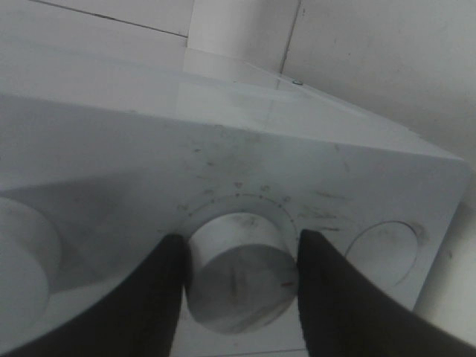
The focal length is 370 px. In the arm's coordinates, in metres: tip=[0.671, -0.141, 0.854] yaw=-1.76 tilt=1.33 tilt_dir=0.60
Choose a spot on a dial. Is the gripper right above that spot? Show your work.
Dial: at (239, 271)
Spot straight below the gripper: (238, 260)
Error right in the picture ≈ 0.010 m
Error up in the picture ≈ -0.005 m
Picture right, in the arm's axes = (cos(yaw), sin(yaw)) = (cos(-1.76), sin(-1.76)) = (-0.188, -0.982)
Picture up, in the arm's axes = (-sin(yaw), cos(yaw)) = (0.982, -0.188)
Move = error right * picture right + error up * picture up = 0.010 * (-0.188, -0.982) + (-0.005) * (0.982, -0.188) = (-0.007, -0.009) m
Target = tip + move = (0.671, -0.141) + (-0.007, -0.009) = (0.664, -0.150) m
Distance to move = sqrt((-0.007)^2 + (-0.009)^2) = 0.011 m
Lined up (within 0.02 m)? 0.011 < 0.02, so yes
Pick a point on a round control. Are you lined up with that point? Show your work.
Round control: at (22, 253)
Spot straight below the gripper: (238, 260)
Error right in the picture ≈ 0.004 m
Error up in the picture ≈ -0.002 m
Picture right, in the arm's axes = (cos(yaw), sin(yaw)) = (cos(-1.76), sin(-1.76)) = (-0.188, -0.982)
Picture up, in the arm's axes = (-sin(yaw), cos(yaw)) = (0.982, -0.188)
Move = error right * picture right + error up * picture up = 0.004 * (-0.188, -0.982) + (-0.002) * (0.982, -0.188) = (-0.003, -0.004) m
Target = tip + move = (0.671, -0.141) + (-0.003, -0.004) = (0.668, -0.145) m
Distance to move = sqrt((-0.003)^2 + (-0.004)^2) = 0.005 m
Lined up (within 0.02 m)? 0.005 < 0.02, so yes
